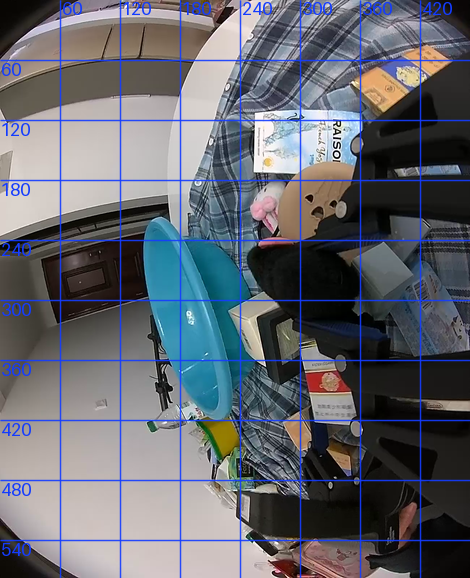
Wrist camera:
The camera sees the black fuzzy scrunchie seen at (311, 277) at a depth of 9.2 centimeters.
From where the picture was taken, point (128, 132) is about 116.5 centimeters away.
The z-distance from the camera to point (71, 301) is 316.0 centimeters.
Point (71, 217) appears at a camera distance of 119.3 centimeters.
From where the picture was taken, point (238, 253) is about 31.0 centimeters away.
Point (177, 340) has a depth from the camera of 48.5 centimeters.
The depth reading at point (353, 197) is 6.7 centimeters.
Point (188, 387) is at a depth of 42.3 centimeters.
